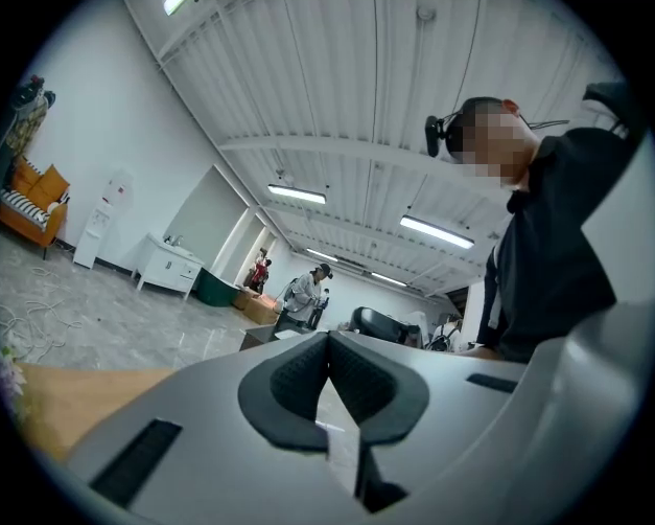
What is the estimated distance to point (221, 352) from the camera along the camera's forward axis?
1.615 meters

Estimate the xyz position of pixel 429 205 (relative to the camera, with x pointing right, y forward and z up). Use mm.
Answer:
(1539, 2034, 848)

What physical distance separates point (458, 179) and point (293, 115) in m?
2.092

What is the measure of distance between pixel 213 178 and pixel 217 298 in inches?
100.55

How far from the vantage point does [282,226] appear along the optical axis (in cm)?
503.4

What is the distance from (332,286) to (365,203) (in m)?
3.208

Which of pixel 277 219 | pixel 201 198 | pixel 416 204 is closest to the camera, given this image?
pixel 416 204

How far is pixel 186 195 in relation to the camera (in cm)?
213.5

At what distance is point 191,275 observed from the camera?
2.354 m

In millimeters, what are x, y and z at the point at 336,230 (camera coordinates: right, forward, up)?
(246, 4047, 837)

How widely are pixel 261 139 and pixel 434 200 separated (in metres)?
2.712

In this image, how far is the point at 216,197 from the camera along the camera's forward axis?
9.339ft

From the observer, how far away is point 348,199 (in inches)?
107.63

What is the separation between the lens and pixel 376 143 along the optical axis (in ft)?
4.969

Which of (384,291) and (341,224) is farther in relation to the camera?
(384,291)

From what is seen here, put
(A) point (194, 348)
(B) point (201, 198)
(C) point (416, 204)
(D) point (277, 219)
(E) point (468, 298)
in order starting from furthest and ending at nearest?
(D) point (277, 219) > (E) point (468, 298) > (B) point (201, 198) > (C) point (416, 204) > (A) point (194, 348)

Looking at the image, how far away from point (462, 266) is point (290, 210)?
4.202 meters

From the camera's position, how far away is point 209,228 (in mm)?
2967

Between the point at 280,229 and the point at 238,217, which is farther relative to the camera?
the point at 280,229

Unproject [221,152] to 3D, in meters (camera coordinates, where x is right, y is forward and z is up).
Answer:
(-2.006, 2.259, 2.080)

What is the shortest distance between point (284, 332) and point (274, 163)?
275.3 cm

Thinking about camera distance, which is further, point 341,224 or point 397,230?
point 341,224

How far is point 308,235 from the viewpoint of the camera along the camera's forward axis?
514.3 cm
